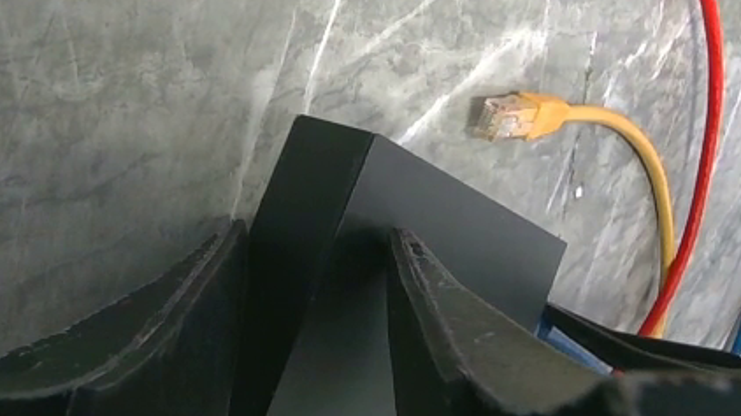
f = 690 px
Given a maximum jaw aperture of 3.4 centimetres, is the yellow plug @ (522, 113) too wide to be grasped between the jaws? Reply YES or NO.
NO.
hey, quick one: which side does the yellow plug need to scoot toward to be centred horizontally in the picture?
Left.
